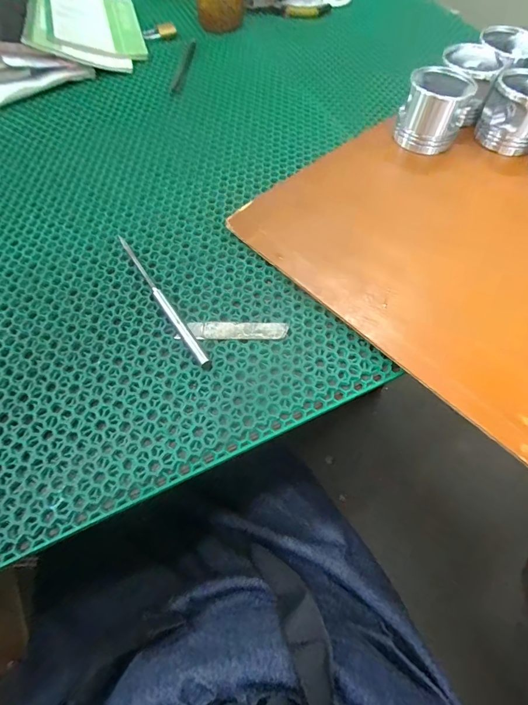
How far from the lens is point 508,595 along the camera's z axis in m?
0.832

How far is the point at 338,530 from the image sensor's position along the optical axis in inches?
16.37

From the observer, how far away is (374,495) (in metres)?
0.949

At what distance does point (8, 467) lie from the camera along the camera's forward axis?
11.49 inches

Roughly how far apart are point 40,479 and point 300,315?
261 mm

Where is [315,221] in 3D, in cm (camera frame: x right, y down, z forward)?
(5.7, -14.6, 41.5)

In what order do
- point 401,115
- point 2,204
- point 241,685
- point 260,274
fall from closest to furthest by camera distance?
point 241,685 < point 260,274 < point 2,204 < point 401,115

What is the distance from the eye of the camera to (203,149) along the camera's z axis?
0.470 meters

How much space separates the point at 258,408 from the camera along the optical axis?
12.64 inches

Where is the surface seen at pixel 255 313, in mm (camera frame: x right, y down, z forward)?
(-8, -38, 366)

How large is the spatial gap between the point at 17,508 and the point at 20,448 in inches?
1.80

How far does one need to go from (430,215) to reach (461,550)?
0.824 meters

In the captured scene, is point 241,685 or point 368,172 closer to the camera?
point 241,685

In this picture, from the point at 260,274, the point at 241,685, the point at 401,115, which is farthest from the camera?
the point at 401,115

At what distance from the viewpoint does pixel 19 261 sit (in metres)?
0.383

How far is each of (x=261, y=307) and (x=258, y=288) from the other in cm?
2.3

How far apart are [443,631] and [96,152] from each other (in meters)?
1.166

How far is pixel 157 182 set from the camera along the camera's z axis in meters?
0.439

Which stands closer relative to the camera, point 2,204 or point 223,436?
point 223,436

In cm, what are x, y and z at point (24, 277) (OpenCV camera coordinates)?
(-23.9, -7.5, 37.1)

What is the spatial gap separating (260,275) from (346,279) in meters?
0.087

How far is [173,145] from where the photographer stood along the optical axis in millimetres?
466

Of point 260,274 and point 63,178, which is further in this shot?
point 63,178
